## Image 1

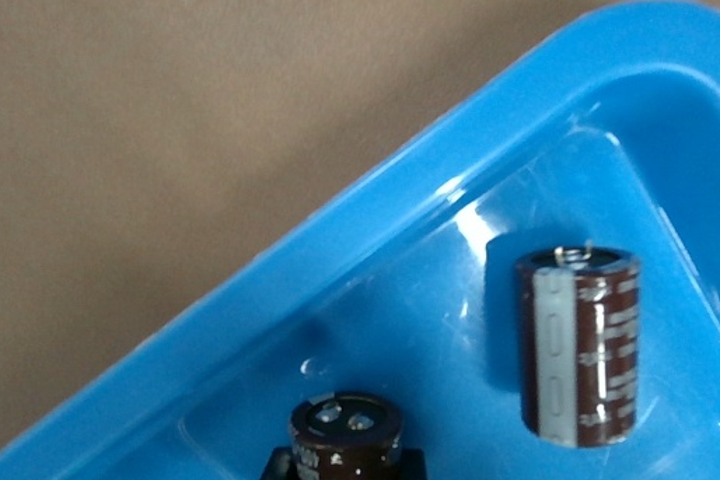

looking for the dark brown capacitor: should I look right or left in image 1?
right

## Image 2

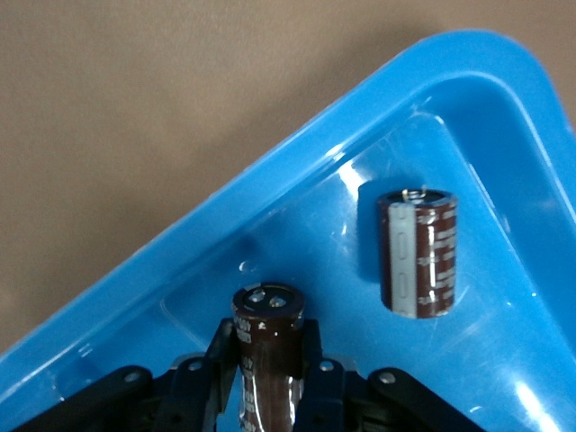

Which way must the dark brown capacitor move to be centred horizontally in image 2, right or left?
left

